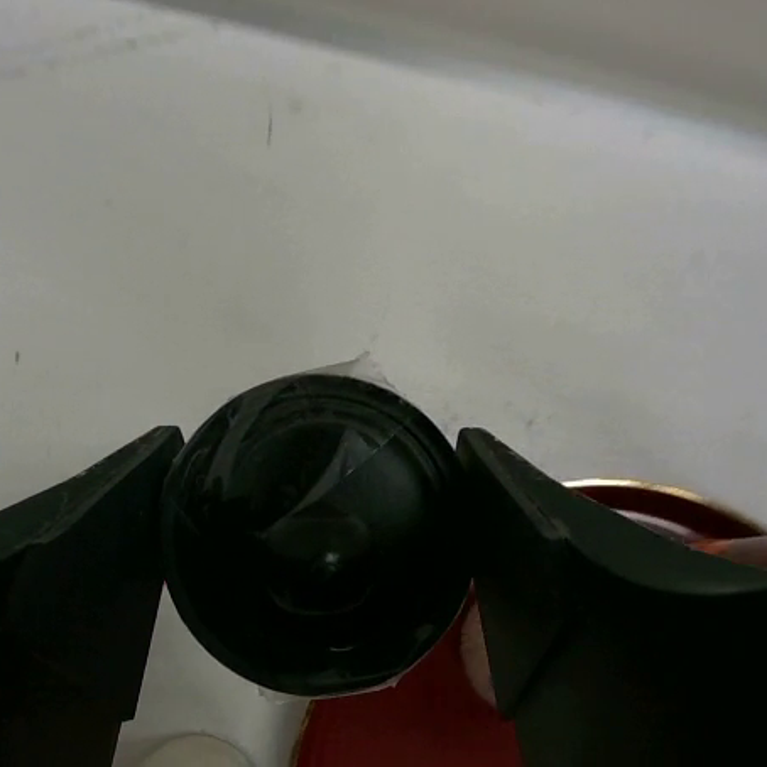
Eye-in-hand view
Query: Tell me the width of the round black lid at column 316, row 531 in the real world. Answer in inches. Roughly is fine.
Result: 2 inches.
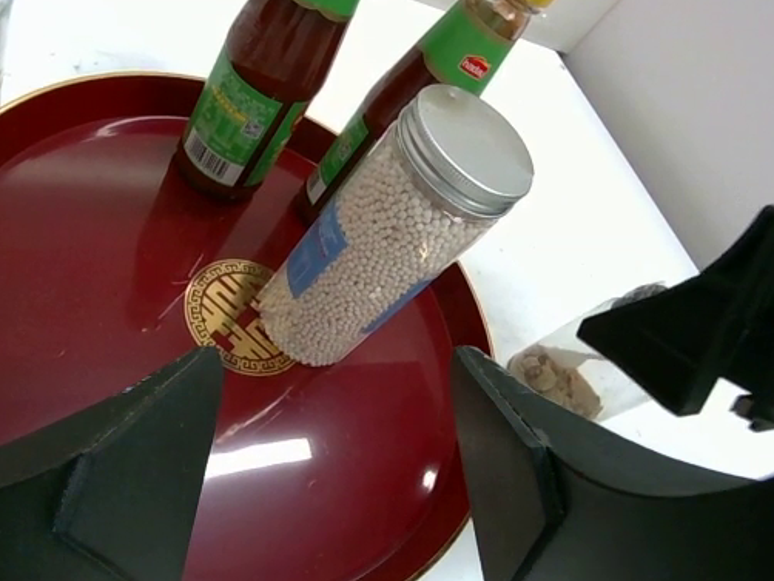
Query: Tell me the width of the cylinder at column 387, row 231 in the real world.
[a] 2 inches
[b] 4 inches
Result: [a]
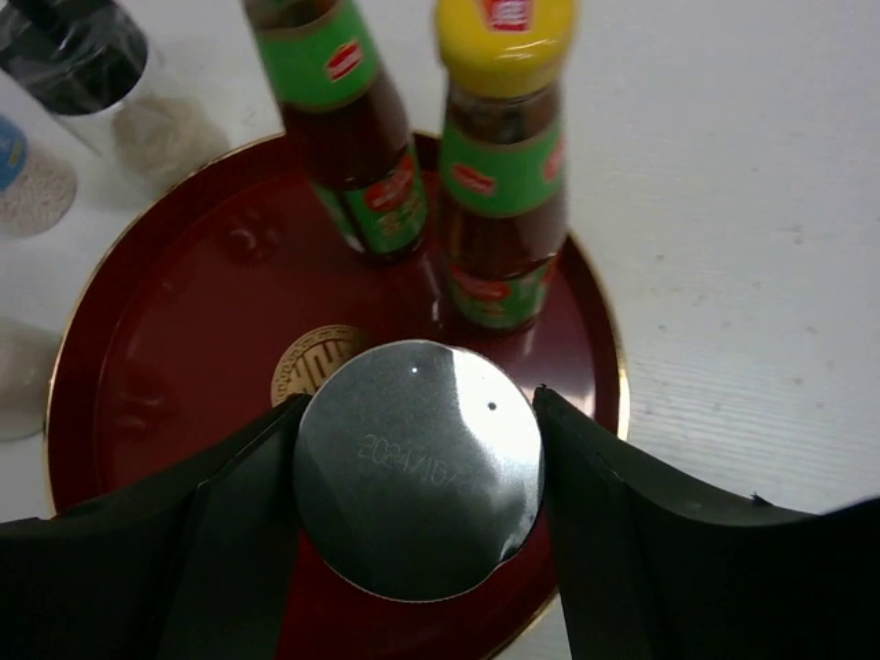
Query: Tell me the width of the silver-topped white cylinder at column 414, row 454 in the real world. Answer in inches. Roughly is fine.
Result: 2 inches.
